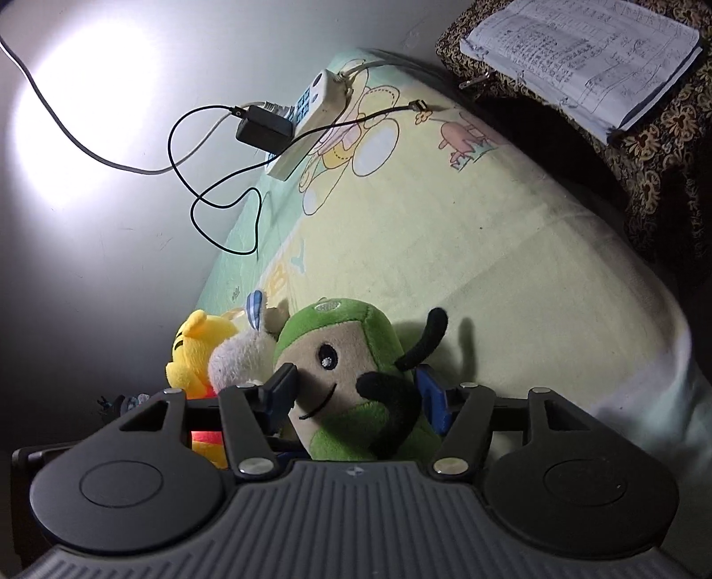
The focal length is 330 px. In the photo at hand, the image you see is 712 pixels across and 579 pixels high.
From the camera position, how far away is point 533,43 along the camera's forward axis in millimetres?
281

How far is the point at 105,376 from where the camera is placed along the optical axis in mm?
899

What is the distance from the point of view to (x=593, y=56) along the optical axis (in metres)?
0.22

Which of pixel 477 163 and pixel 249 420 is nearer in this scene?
pixel 249 420

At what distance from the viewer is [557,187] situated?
0.518ft

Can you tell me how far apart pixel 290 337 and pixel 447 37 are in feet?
1.95

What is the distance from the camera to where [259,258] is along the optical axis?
1.542ft

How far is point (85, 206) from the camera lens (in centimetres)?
50.5

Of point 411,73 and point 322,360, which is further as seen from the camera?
point 411,73

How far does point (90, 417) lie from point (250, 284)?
135.2 centimetres

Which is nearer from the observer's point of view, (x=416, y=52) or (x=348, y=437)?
(x=348, y=437)

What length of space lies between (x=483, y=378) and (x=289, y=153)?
0.38 metres

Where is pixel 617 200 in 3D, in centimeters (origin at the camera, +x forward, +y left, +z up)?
(34.4, -36.3, 12.3)

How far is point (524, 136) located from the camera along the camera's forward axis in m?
0.47

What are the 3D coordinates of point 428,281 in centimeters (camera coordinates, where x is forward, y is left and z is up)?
(20.7, -4.5, 0.4)

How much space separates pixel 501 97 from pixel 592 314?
458mm

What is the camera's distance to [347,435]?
0.411 ft

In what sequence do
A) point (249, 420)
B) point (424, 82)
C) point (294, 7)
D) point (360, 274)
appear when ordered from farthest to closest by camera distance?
point (294, 7) > point (424, 82) > point (360, 274) > point (249, 420)

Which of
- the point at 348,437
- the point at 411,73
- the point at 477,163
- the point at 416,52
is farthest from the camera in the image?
the point at 416,52

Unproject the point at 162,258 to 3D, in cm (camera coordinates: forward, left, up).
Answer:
(66.5, 44.5, 7.0)

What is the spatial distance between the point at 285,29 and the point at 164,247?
20.17 inches

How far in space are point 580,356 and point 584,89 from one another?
0.28m

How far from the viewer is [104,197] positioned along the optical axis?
1.674ft
